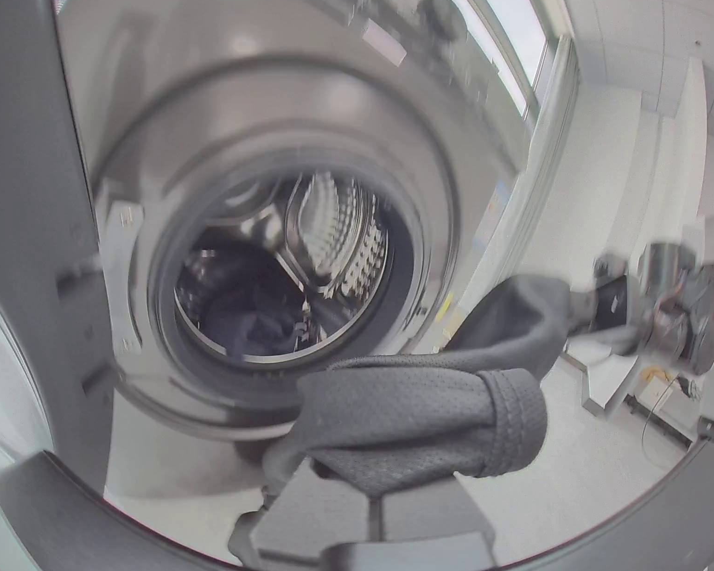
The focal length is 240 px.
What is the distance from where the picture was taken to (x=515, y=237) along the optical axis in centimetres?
167.6

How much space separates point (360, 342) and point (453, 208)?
0.809ft

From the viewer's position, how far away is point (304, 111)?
0.16 m

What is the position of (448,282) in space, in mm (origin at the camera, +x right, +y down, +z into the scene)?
(148, -4, 373)

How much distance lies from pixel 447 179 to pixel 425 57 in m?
0.14

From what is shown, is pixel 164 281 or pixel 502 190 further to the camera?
pixel 502 190

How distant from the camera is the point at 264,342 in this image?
14.32 inches

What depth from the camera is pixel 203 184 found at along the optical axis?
0.479ft

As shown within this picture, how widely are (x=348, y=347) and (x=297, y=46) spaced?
386mm

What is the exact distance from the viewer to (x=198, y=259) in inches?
17.04

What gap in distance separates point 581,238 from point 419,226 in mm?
2435

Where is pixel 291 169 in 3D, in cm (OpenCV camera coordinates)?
(-5.2, -9.0, 17.2)

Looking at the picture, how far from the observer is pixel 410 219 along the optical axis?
0.869ft

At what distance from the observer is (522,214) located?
1.59m

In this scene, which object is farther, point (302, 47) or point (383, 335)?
point (383, 335)

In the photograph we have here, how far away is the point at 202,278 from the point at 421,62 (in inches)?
20.36

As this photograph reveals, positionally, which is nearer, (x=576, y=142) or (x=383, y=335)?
(x=383, y=335)

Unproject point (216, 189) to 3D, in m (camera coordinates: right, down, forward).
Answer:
(-0.103, -0.067, 0.152)

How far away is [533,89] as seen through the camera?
4.382 ft

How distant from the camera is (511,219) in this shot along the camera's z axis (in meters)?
1.62

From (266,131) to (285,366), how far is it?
1.078 feet

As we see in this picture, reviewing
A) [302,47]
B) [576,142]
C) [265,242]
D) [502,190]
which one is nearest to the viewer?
[302,47]

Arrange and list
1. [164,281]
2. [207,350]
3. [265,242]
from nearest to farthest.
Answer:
[164,281], [207,350], [265,242]
